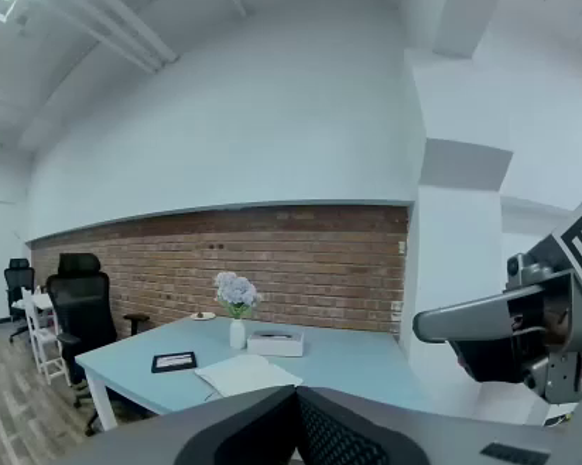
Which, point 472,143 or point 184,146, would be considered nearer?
point 472,143

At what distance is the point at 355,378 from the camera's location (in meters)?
0.532

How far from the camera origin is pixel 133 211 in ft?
4.456

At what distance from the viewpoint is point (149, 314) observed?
1374mm

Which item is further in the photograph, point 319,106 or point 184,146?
point 184,146

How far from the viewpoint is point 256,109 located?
119.4 centimetres

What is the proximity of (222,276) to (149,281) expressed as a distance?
1.051 meters

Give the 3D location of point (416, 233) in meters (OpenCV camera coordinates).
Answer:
(0.569, -0.012, 0.896)

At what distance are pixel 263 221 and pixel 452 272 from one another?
0.991 meters

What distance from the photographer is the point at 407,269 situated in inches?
38.54

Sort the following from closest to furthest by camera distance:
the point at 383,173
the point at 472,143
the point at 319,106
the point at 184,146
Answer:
the point at 472,143
the point at 383,173
the point at 319,106
the point at 184,146

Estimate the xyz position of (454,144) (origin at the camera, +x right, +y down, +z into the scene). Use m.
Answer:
(0.637, -0.380, 0.724)

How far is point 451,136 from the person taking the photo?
0.718 meters

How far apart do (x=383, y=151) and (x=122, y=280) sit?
2078mm

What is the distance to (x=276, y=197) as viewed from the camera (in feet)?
3.553

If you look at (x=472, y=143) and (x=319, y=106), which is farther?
(x=319, y=106)

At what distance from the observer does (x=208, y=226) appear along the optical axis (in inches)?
51.91

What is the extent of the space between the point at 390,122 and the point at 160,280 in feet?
5.692

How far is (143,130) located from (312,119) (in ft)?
4.259

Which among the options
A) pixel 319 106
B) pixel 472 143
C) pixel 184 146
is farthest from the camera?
pixel 184 146

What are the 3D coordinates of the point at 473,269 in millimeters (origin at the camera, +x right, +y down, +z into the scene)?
(799, 123, 746)

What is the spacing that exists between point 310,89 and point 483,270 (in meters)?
1.263

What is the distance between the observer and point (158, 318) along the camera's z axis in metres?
1.343
